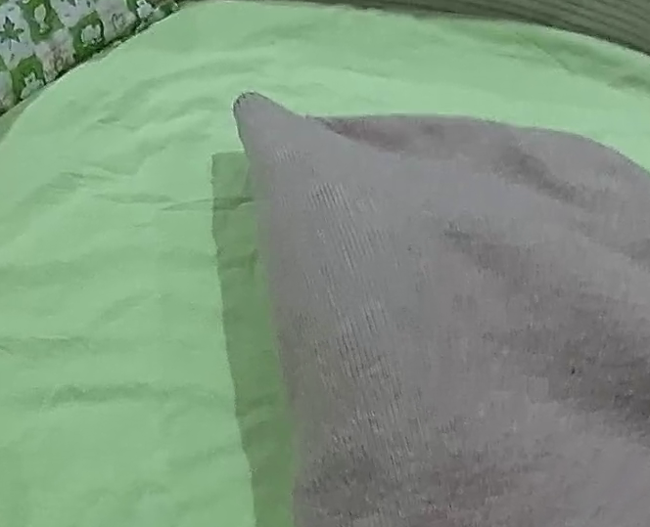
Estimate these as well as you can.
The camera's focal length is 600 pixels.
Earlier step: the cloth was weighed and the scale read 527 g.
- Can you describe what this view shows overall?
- A grey piece of fabric with a fine ribbed texture lies over a light green cloth, with one corner coming to a point. A darker green strip shows along its left side, and a patterned green and white fabric is visible in the top left corner.
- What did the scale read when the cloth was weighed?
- 527 g
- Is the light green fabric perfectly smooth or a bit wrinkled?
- It is a bit wrinkled, with soft creases across it.
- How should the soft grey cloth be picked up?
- Gently pinch a corner and lift.
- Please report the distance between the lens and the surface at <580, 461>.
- It's 7.1 in away.
